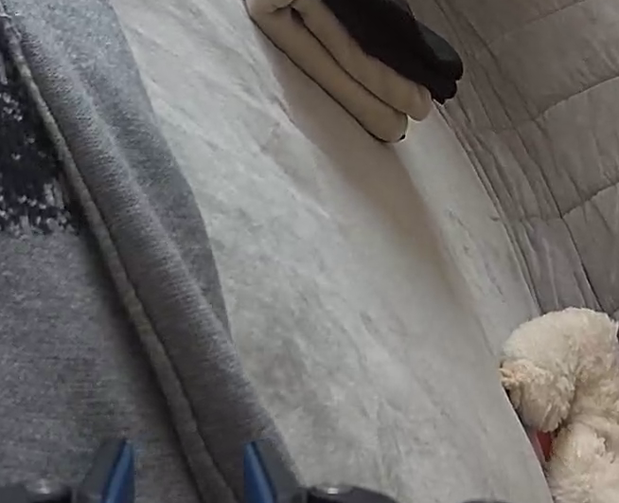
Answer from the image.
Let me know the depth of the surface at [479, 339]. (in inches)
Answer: The depth is 21.2 inches.
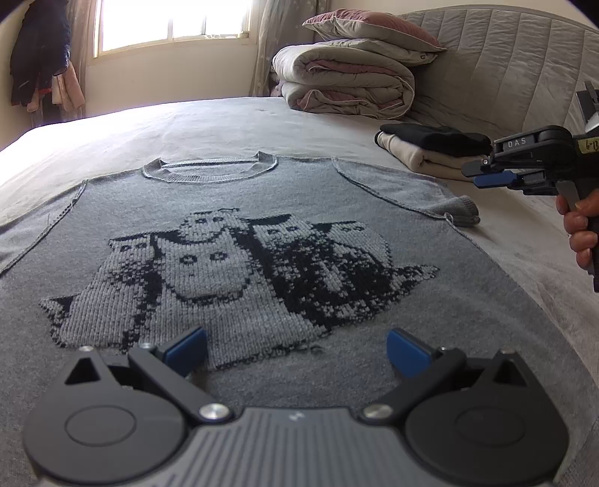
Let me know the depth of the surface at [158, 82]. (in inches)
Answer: The depth is 68.0 inches.
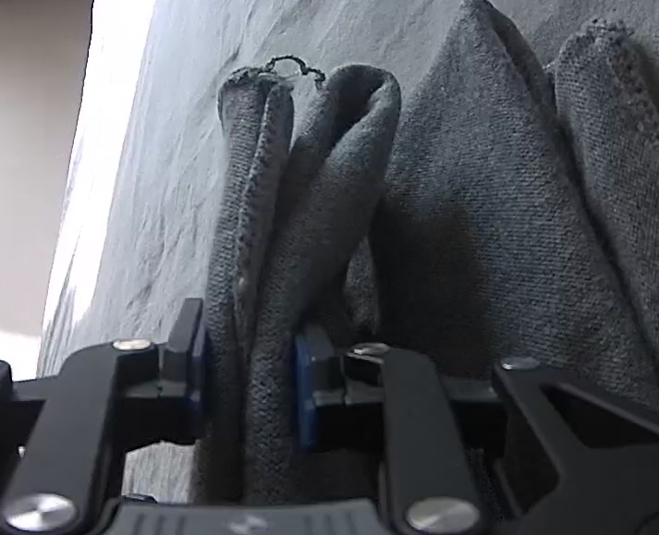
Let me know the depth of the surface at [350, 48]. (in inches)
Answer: The depth is 13.5 inches.
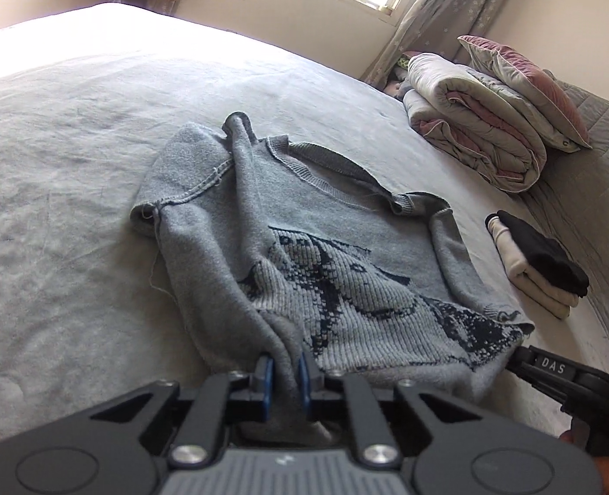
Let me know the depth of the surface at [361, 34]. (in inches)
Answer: The depth is 76.4 inches.
